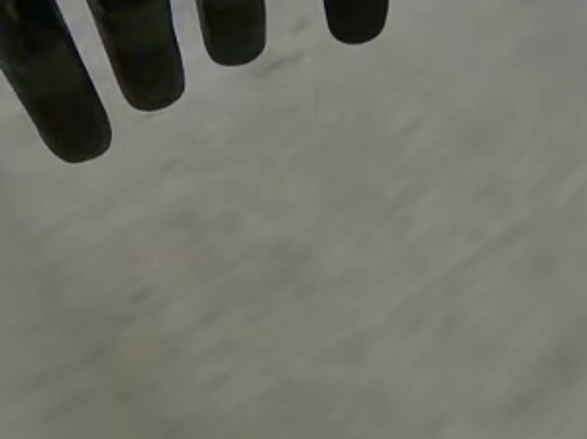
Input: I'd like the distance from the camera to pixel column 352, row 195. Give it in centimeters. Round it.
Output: Depth: 75 cm.
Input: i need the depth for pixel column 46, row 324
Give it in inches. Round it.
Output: Pixel column 46, row 324 sits about 24 in away.
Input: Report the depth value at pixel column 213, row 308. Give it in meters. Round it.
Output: 0.66 m, roughly.
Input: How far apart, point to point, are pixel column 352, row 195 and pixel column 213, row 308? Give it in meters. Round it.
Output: Somewhere around 0.18 m.
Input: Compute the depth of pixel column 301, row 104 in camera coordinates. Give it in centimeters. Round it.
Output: Estimated at 77 cm.
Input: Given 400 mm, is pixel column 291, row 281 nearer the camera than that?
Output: no
